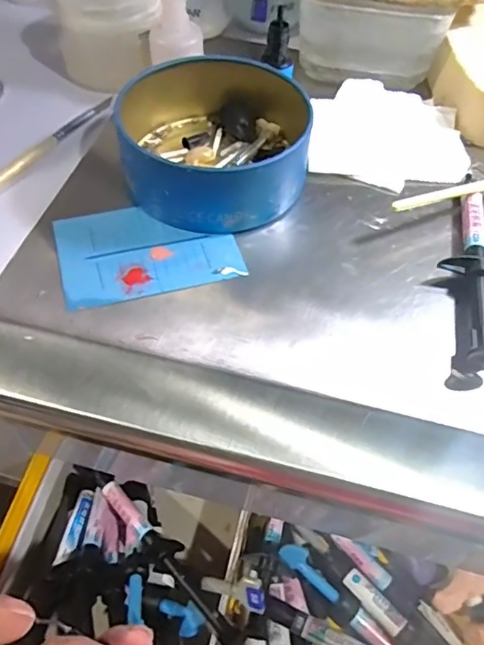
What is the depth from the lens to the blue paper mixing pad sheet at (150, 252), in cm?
26.3
